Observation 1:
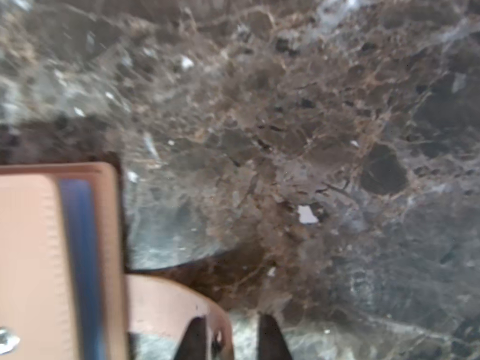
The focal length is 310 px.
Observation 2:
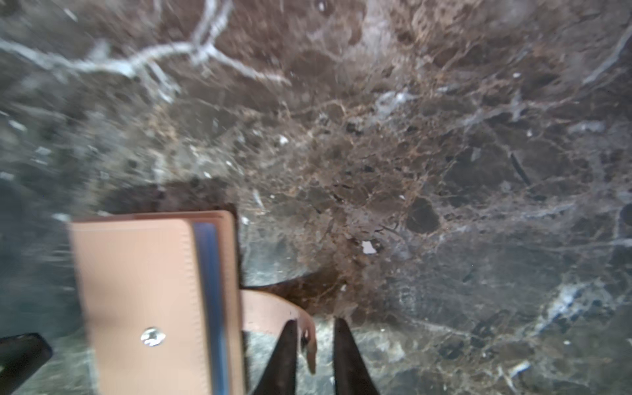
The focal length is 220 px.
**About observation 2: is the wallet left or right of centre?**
left

